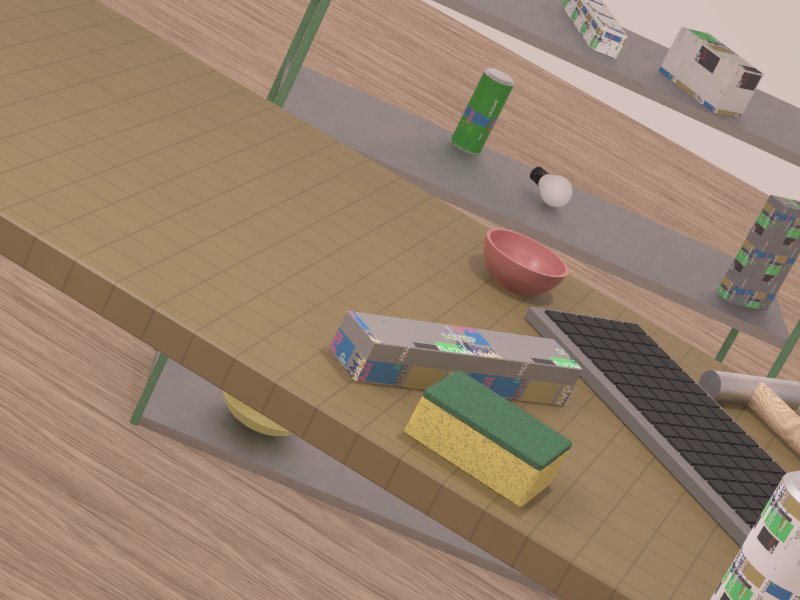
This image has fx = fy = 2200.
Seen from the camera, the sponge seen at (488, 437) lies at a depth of 1.57 metres.
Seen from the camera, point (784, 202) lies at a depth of 3.37 metres.
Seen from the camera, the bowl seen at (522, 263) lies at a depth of 1.99 metres.
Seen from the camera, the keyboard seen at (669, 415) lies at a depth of 1.81 metres.
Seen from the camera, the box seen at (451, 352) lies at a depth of 1.67 metres.
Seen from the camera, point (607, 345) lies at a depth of 1.89 metres.
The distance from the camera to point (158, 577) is 3.11 metres.
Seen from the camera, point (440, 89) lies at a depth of 5.81 metres.
